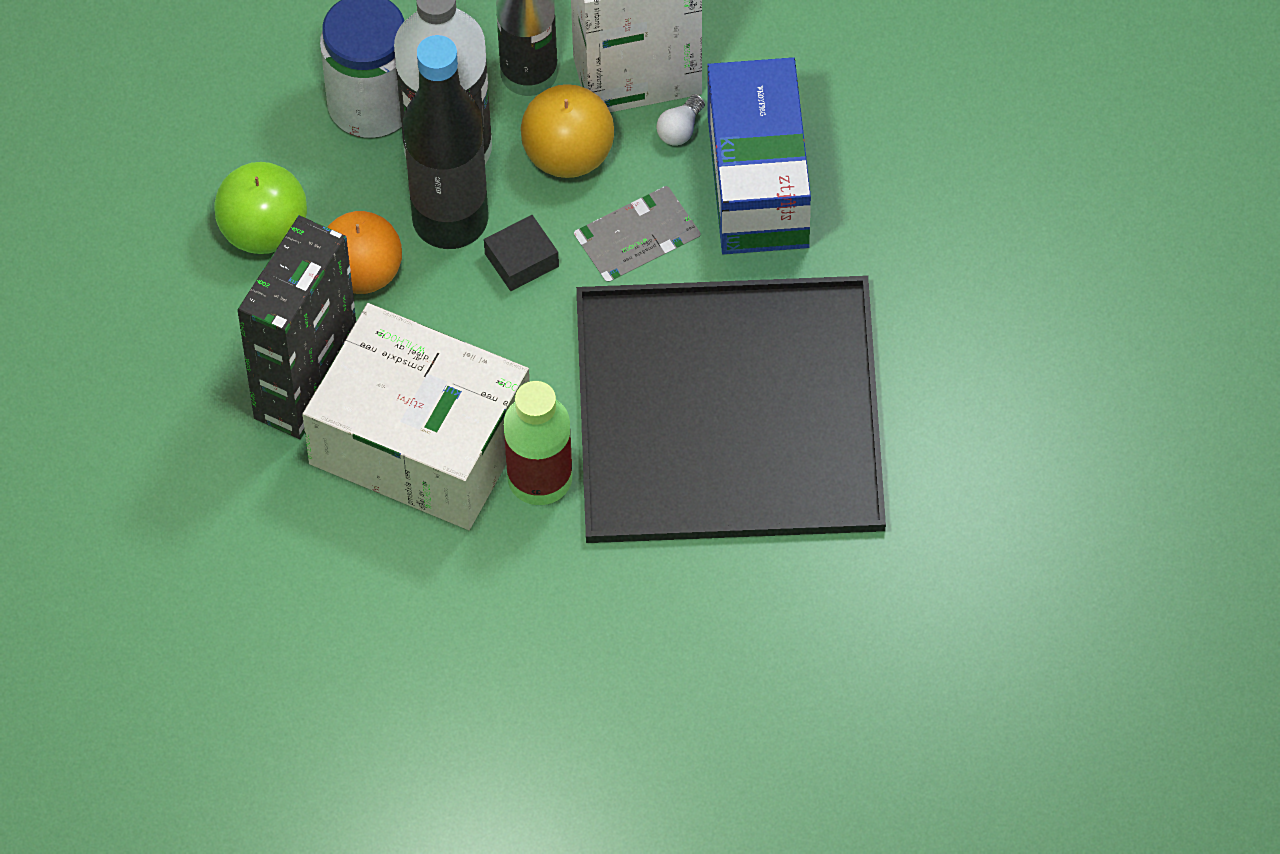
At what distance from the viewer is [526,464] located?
3.922 meters

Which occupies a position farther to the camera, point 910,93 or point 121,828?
point 910,93

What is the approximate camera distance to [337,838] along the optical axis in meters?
3.837

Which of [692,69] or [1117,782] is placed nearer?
[1117,782]

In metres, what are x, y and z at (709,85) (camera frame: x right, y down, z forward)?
(0.054, -0.266, 4.077)

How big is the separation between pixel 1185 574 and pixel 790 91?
1.613 feet

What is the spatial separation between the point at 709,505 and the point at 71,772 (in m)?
0.522

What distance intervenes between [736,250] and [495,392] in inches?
10.24

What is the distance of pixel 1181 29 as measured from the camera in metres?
4.184

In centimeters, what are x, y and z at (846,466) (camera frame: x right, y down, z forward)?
(15.7, 3.0, 398.4)

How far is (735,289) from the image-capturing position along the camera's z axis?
4.062 meters

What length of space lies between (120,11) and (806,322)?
2.043 feet

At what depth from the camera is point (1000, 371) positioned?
4.028 metres

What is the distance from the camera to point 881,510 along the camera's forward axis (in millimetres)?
3956

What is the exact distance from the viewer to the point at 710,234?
161.15 inches

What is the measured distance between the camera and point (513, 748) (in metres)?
3.872

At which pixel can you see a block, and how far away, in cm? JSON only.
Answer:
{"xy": [521, 252], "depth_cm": 406.1}

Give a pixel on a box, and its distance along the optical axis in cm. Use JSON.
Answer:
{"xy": [758, 156], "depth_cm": 403.8}
